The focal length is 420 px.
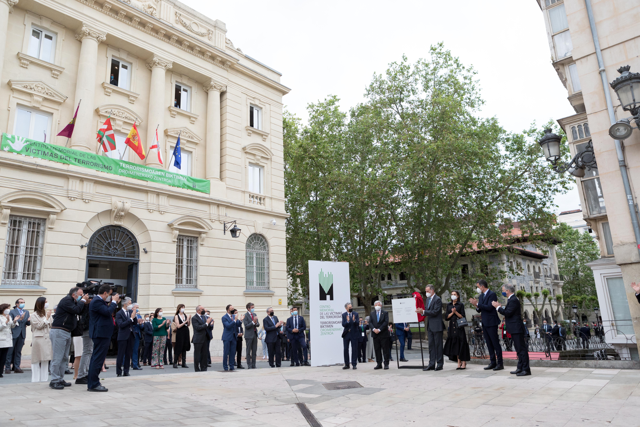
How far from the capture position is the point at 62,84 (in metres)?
17.1

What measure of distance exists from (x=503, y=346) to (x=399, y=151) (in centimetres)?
1267

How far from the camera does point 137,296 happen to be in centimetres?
1698

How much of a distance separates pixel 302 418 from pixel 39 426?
321cm

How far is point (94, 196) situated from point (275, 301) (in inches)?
397

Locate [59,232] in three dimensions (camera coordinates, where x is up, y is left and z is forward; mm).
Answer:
(-693, 9432, 15109)

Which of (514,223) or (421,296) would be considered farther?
(514,223)

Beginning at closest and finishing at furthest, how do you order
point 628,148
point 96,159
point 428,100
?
point 628,148, point 96,159, point 428,100

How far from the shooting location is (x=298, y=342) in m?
15.0

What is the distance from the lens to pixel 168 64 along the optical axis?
20.0m

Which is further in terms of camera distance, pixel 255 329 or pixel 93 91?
pixel 93 91

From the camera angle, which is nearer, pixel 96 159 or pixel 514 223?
pixel 96 159

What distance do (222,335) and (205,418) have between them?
10.7 metres

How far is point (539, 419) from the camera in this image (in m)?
5.23

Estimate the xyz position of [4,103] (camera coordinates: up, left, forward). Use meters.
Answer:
(4.03, 11.60, 15.31)

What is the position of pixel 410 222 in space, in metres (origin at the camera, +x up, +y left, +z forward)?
(-0.59, -5.67, 26.30)

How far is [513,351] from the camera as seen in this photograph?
1820 centimetres

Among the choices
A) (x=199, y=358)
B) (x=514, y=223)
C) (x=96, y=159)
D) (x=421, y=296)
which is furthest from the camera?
(x=514, y=223)

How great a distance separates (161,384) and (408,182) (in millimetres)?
18669

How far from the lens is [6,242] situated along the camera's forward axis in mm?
14086

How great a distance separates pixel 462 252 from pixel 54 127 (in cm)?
2390

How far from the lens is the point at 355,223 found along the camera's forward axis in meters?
25.7

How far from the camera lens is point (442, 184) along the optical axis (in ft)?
78.4
